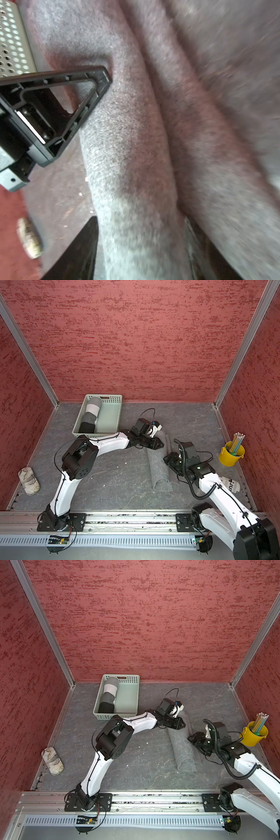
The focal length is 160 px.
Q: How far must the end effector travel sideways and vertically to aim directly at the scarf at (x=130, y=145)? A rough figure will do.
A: Left by 0.01 m; up by 0.03 m
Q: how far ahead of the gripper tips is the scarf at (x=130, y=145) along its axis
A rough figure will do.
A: Around 0.04 m
